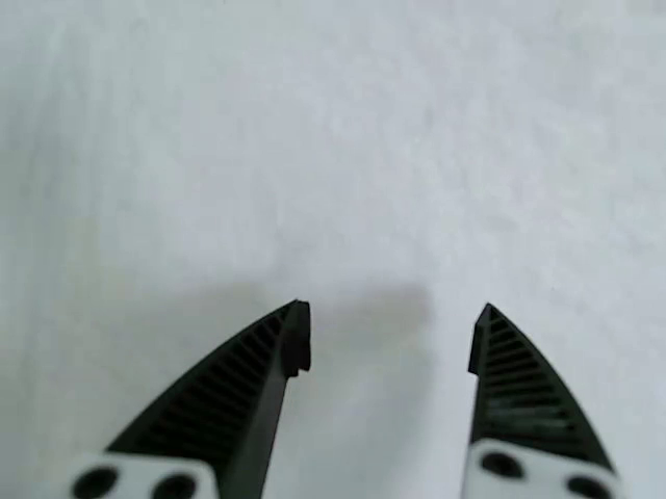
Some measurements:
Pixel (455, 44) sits 16.3 cm from the camera.
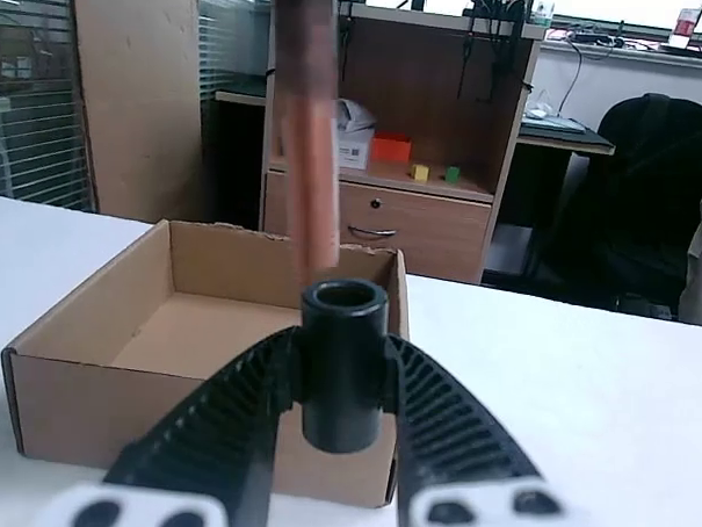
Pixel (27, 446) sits 19.9 cm from the camera.
